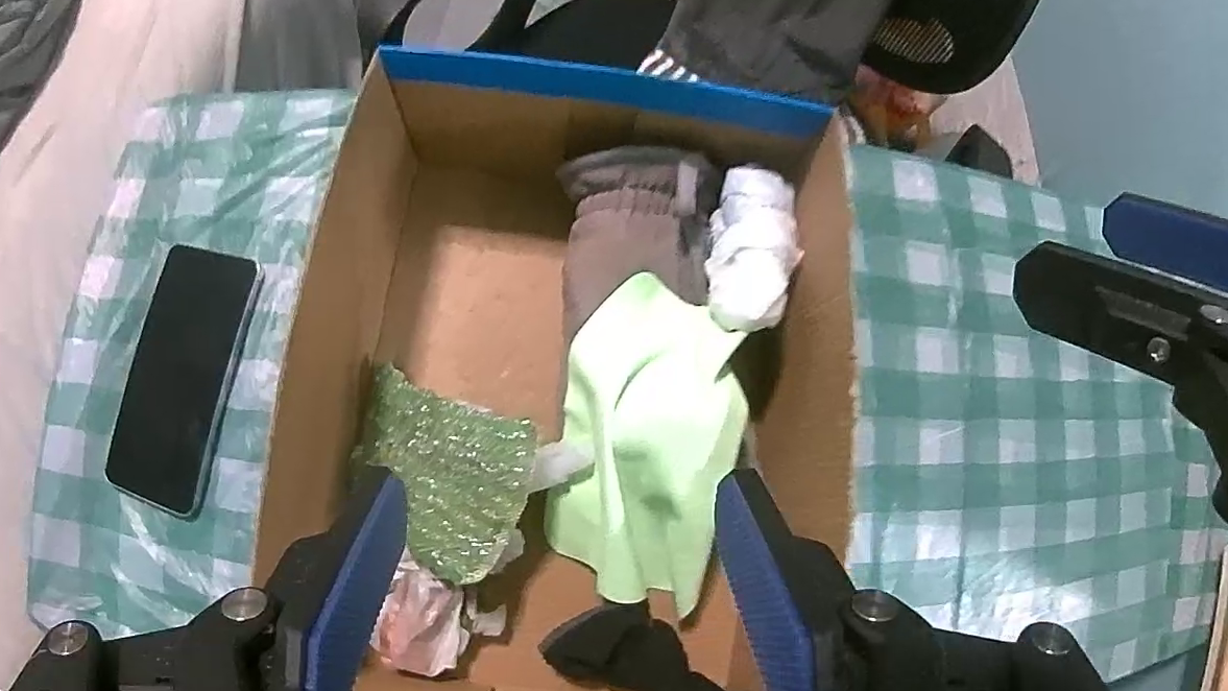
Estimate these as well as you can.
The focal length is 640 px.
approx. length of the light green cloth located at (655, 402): 15.2 centimetres
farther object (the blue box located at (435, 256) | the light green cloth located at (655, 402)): the blue box
